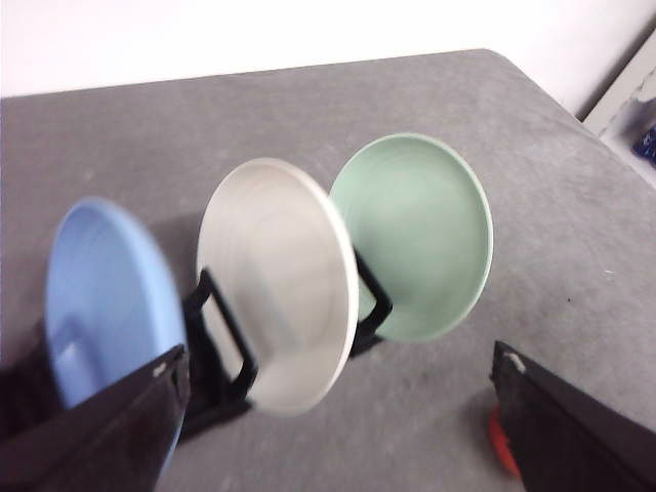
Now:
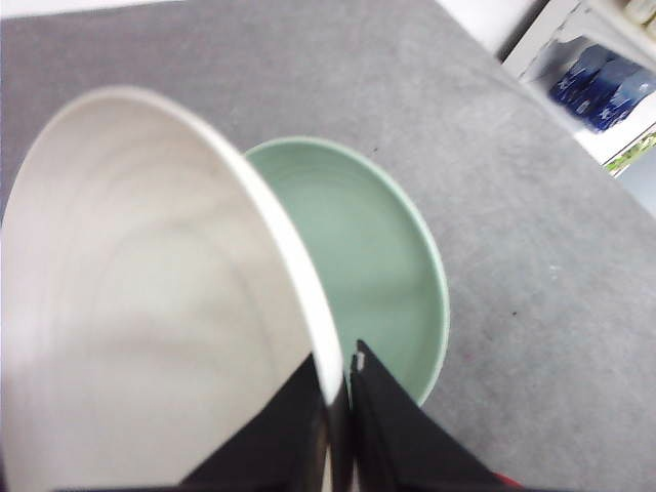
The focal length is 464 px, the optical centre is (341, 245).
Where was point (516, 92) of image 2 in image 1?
[582, 135]
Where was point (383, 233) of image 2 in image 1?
[453, 194]
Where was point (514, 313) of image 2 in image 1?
[568, 299]
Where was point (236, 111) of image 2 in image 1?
[350, 139]
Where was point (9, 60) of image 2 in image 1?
[207, 101]
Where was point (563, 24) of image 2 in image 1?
[641, 84]
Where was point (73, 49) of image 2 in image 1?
[245, 96]
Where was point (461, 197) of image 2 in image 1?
[526, 210]
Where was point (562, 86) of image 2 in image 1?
[645, 142]
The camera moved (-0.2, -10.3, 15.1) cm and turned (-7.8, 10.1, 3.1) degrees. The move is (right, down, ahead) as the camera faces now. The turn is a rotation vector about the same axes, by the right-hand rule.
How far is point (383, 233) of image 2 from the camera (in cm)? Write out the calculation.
Same point in image 1: (453, 194)
Lens distortion: small
Corrected for the turn = (453, 194) rotated by (7.8, -10.1, -3.1) degrees = (366, 127)
Shift in y = 127 − 233 = -106 px
Pixels from centre = 127 − 245 = -118 px
Depth = (focal length × move down − pixels from centre × move ahead) ÷ shift = (464 × (-10.3) − (-118) × 15.1) ÷ (-106) = (-4779.2 − (-1781.8)) ÷ (-106) = -2997.4 ÷ (-106) = 28.3 cm
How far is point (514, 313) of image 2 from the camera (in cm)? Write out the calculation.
Same point in image 1: (568, 299)
Lens distortion: small
Corrected for the turn = (568, 299) rotated by (7.8, -10.1, -3.1) degrees = (474, 225)
Shift in y = 225 − 313 = -88 px
Pixels from centre = 225 − 245 = -20 px
Depth = (focal length × move down − pixels from centre × move ahead) ÷ shift = (464 × (-10.3) − (-20) × 15.1) ÷ (-88) = (-4779.2 − (-302)) ÷ (-88) = -4477.2 ÷ (-88) = 50.9 cm
